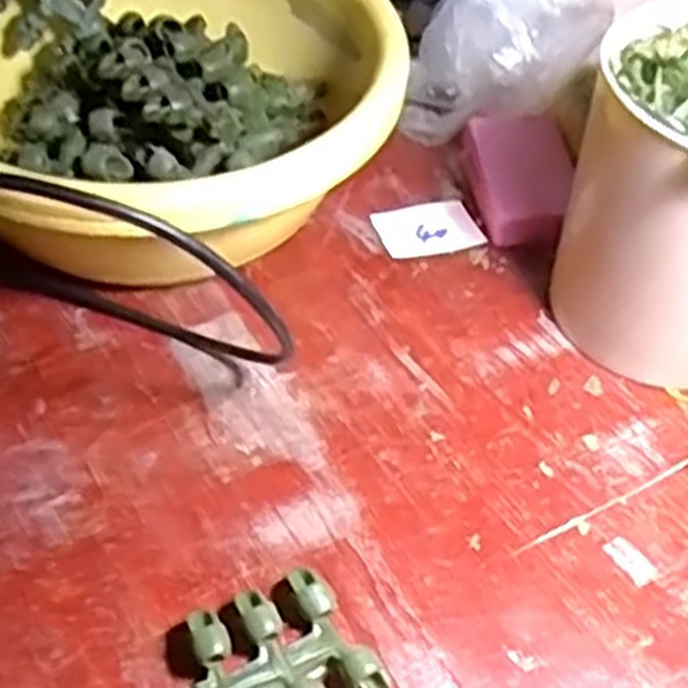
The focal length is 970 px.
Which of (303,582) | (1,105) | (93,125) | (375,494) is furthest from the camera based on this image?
(1,105)

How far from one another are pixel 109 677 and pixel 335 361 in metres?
0.165

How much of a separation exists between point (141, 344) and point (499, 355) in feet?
0.512

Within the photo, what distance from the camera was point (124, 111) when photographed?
43.0 cm

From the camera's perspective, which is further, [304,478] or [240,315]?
[240,315]

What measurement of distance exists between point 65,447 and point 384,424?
0.424 ft

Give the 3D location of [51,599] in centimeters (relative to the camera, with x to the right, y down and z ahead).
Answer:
(-10.3, 9.0, 33.1)

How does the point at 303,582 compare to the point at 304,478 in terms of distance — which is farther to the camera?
the point at 304,478

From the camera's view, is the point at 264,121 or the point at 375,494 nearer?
the point at 375,494

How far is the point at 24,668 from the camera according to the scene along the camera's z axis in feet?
1.023

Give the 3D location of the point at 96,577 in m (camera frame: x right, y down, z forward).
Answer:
(-0.089, 0.084, 0.339)

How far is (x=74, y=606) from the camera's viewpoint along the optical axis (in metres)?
0.330

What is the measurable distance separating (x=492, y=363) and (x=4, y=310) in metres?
0.216

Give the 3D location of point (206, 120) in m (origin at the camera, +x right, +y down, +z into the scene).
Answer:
(-0.059, -0.095, 0.415)

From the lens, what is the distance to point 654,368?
427 mm

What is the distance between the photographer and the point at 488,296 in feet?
1.501

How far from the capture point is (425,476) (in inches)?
15.08

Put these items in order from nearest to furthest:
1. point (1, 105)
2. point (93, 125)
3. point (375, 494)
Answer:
point (375, 494)
point (93, 125)
point (1, 105)

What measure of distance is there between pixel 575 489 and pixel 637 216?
10.7 cm

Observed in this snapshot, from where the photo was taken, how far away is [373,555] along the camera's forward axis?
14.11 inches

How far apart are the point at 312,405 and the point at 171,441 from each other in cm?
6.1

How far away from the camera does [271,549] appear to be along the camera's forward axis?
1.171ft

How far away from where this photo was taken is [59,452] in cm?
37.3
